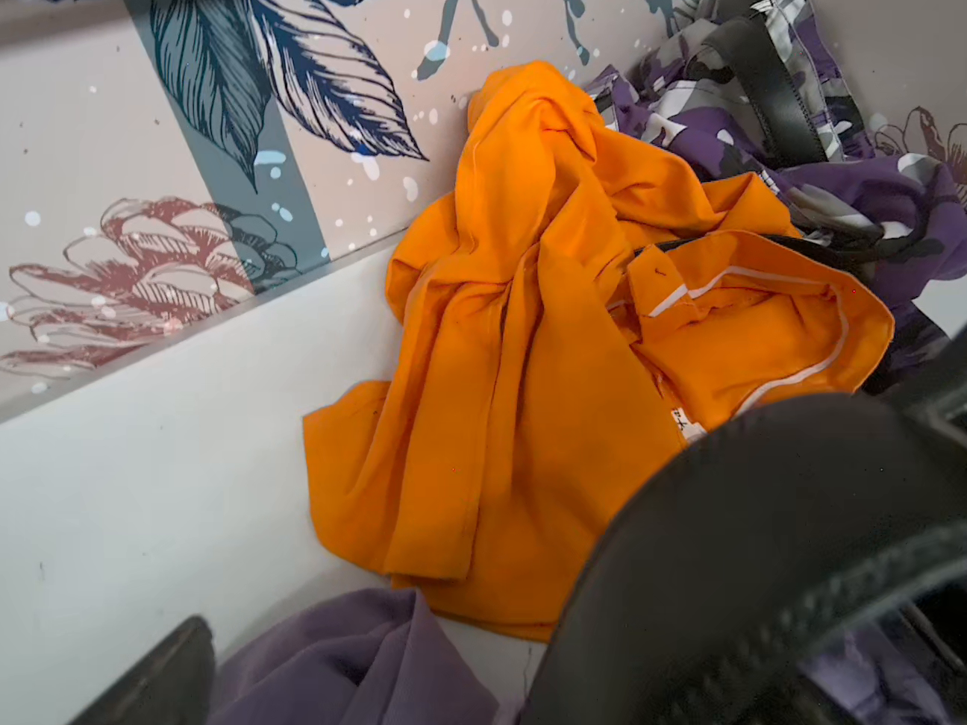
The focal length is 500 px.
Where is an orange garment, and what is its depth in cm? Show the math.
Position in the image: (574, 344)
Edge pixels: (465, 619), (700, 183)
Apparent size = sqrt((700 - 465)**2 + (619 - 183)**2) = 495 px
Physical size ~ 38.9 cm
Depth = focal length * physical size / apparent size = 500 * 38.9 / 495 = 39.3 cm
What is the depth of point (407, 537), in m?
0.323
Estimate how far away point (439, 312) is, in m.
0.399
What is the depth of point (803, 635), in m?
0.066
